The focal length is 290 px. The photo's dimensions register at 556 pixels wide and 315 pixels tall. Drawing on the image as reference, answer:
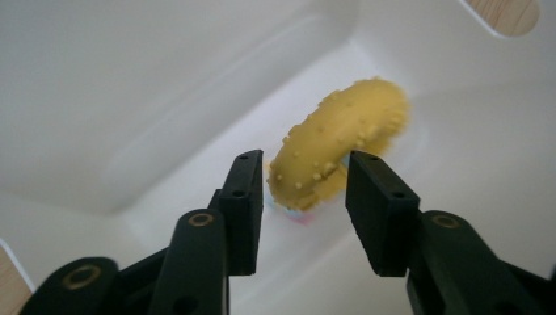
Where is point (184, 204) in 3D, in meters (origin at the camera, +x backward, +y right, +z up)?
(-0.215, -0.071, -0.035)

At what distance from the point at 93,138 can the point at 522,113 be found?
0.858 feet

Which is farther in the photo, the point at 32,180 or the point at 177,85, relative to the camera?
the point at 177,85

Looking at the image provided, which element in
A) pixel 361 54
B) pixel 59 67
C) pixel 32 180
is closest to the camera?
pixel 59 67

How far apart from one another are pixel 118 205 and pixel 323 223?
0.505 ft

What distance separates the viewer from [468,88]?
0.586ft

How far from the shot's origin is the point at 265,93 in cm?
22.5

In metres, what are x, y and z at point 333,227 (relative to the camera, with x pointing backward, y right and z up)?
(-0.217, 0.042, -0.053)

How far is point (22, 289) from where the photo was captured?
20.9cm

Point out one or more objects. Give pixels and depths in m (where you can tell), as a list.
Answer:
- white bin [131,79]: 0.174 m
- yellow knobbly ring [341,141]

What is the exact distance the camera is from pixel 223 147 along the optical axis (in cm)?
22.1

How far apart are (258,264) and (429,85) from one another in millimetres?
180

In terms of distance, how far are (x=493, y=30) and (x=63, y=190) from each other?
264mm

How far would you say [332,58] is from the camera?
0.230 meters

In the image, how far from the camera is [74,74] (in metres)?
0.144

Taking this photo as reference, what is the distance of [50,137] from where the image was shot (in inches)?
6.31

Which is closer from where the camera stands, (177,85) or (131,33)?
(131,33)

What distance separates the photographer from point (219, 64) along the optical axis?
220 millimetres
